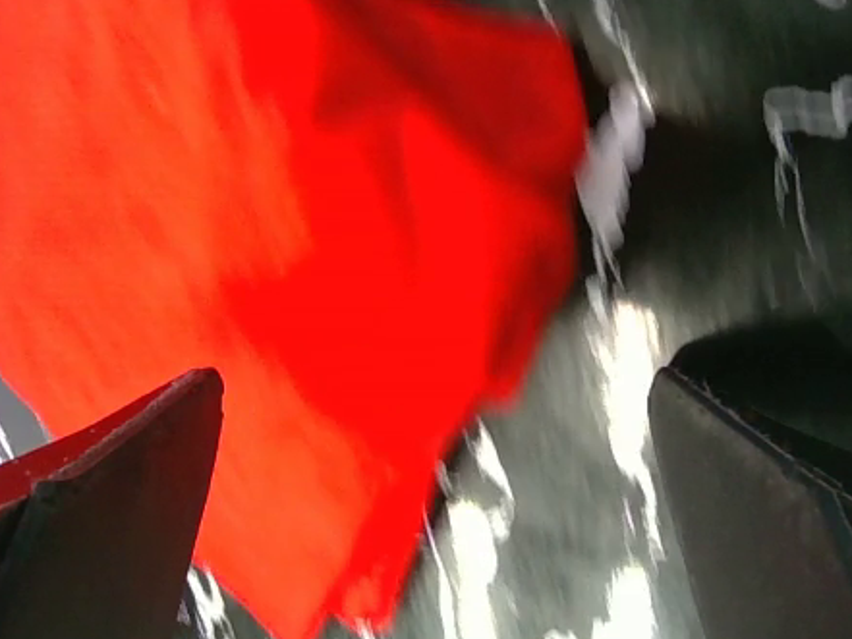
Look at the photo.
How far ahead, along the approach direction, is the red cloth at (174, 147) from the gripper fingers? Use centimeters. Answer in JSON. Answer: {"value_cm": 5.8}
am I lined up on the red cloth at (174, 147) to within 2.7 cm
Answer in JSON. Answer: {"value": false}
